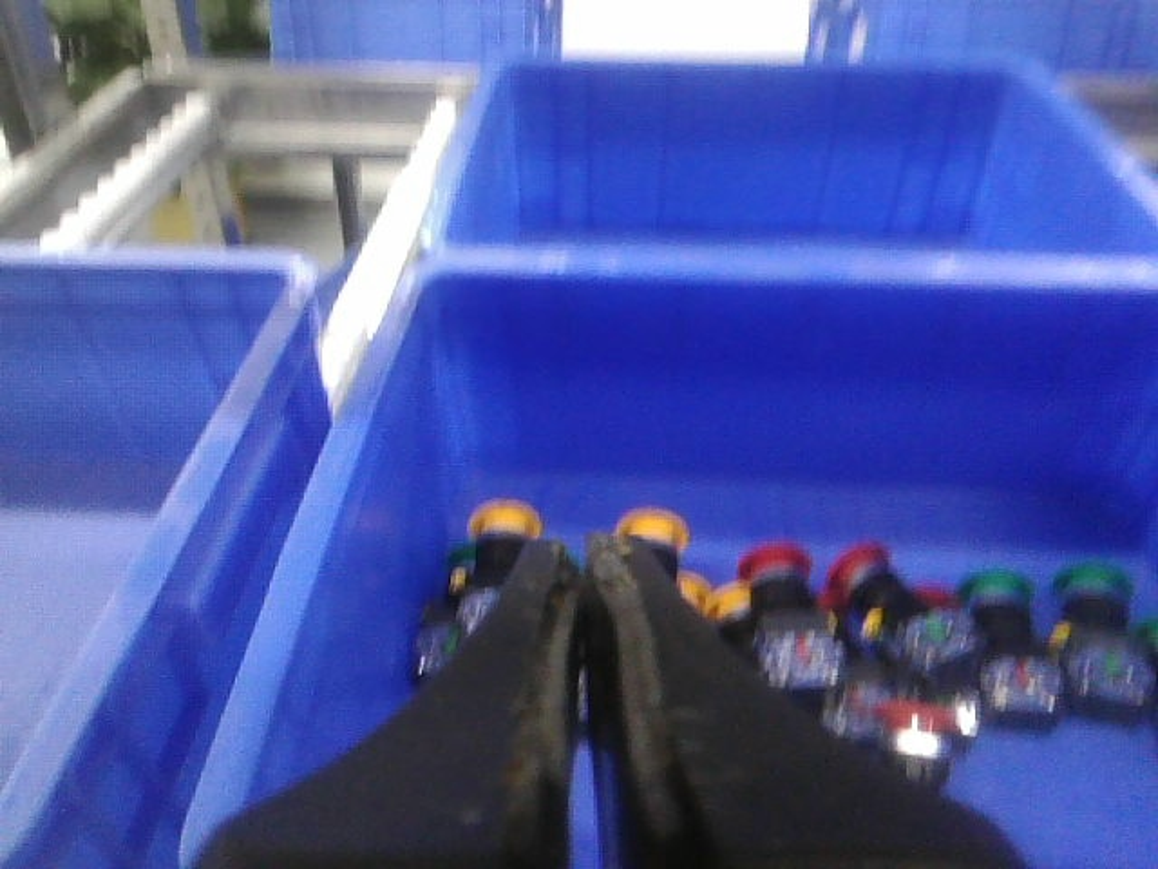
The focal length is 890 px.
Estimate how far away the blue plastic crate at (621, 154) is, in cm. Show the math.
Real size ≈ 14.9 cm
Edges: (792, 242), (794, 68)
Apparent size = √((794 − 792)² + (242 − 68)²) = 174 px
Distance = focal length × real size / apparent size = 890 × 14.9 / 174 = 76.2 cm
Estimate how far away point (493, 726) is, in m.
0.07
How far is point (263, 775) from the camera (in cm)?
26.8
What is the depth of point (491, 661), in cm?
8.8
